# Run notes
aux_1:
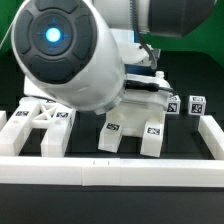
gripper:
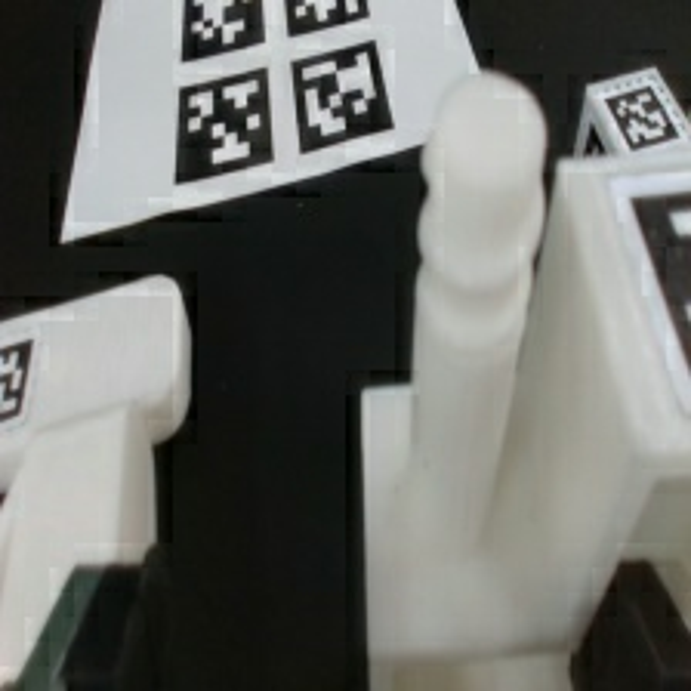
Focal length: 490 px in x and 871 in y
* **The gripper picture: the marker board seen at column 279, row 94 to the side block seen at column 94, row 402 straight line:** 0.139 metres
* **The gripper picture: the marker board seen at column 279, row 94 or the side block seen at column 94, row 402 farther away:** the marker board
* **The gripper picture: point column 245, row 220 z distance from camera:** 0.225 metres
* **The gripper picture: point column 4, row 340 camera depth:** 0.175 metres
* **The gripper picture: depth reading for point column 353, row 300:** 0.203 metres
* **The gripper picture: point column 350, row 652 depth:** 0.148 metres
